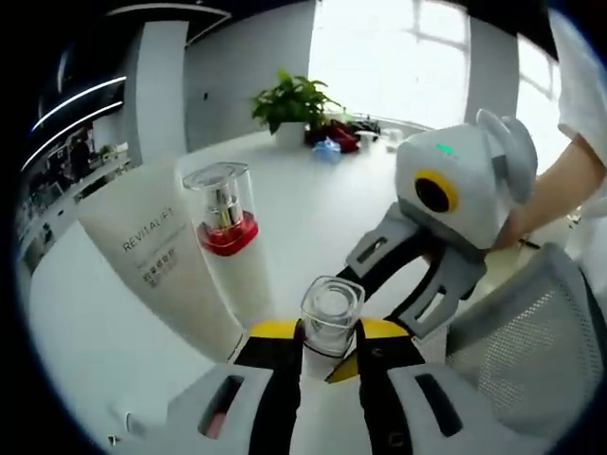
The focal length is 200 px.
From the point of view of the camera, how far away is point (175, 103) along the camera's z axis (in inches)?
63.59

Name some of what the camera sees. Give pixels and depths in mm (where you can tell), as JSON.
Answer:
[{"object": "white round table", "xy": [105, 333]}, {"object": "red-collared pump bottle", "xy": [224, 220], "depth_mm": 114}, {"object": "potted plant", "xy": [294, 102], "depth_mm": 657}, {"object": "grey mesh chair", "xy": [516, 333]}, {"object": "tall white tube marked REVITALIFT", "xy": [156, 256], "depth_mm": 69}]

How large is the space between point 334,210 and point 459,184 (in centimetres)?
33.4

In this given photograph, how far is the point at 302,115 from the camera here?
686 millimetres

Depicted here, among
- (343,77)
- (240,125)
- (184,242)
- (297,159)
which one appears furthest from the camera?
(240,125)

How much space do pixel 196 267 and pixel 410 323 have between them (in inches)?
5.21

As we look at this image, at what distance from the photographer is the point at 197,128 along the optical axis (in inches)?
93.90

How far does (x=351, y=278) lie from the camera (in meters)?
0.144

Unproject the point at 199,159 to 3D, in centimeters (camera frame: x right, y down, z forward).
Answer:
(-56.4, -33.7, 74.1)

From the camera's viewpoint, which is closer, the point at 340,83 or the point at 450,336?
the point at 450,336

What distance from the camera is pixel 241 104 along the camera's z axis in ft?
6.852

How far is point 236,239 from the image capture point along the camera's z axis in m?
0.119

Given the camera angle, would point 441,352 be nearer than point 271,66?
Yes

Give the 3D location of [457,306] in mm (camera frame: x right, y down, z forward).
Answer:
(82, 45, 98)

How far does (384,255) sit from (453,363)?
16.8 cm

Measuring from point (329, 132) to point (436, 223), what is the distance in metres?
0.825

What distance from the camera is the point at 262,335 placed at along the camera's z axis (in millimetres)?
88

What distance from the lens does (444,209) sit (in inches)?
3.64
